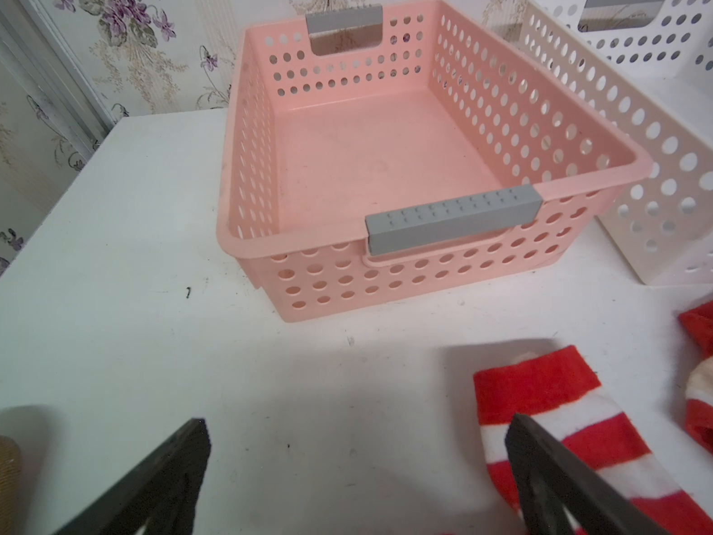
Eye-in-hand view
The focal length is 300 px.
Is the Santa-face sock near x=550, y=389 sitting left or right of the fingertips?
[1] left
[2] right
2
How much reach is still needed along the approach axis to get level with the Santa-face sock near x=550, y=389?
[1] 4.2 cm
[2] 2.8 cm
1
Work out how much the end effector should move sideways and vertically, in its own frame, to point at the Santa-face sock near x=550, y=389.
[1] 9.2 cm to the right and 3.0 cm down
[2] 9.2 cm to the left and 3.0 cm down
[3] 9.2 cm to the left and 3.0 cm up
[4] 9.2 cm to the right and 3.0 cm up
1
